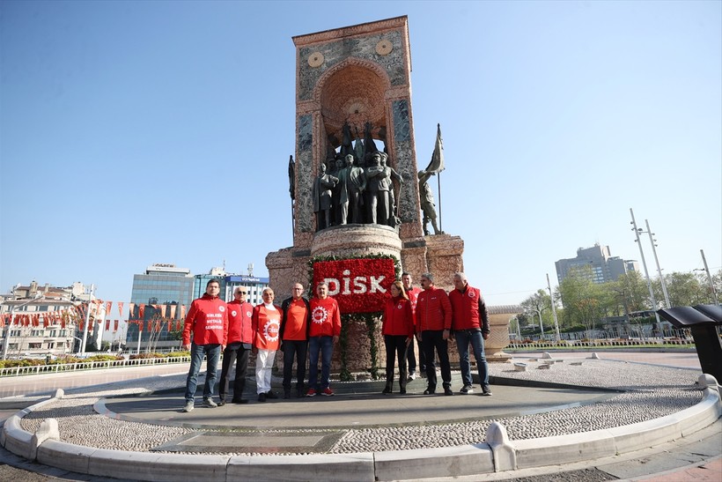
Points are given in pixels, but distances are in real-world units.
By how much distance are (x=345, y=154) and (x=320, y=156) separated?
33.4 inches

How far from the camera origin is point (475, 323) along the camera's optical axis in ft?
17.6

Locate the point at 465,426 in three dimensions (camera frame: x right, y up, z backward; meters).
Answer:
(0.92, -1.63, -3.22)

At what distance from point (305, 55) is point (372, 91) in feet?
8.85

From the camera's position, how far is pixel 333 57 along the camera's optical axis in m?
12.7

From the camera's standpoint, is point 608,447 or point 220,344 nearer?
point 608,447

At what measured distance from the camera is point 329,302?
5.96 m

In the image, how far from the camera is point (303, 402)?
525 centimetres

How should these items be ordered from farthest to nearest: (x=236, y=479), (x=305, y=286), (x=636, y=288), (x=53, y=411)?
(x=636, y=288) → (x=305, y=286) → (x=53, y=411) → (x=236, y=479)

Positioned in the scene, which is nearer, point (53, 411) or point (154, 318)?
point (53, 411)

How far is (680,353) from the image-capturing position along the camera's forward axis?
1566 centimetres

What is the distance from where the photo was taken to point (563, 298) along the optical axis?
57.8 metres

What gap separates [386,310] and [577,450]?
3533mm

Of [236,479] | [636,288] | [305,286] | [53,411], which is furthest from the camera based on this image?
[636,288]

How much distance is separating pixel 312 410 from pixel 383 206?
20.9 feet

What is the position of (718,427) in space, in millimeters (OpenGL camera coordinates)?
(3197, -1667, -3258)

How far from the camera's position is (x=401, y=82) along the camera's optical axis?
1198 cm

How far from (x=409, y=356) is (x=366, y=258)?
225 centimetres

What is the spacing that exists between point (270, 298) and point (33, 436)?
3170mm

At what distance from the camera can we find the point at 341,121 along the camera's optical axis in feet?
44.5

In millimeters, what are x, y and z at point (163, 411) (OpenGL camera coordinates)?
(-2530, -2186, -4668)

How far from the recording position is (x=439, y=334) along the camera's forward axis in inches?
220

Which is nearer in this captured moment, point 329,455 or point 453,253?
point 329,455
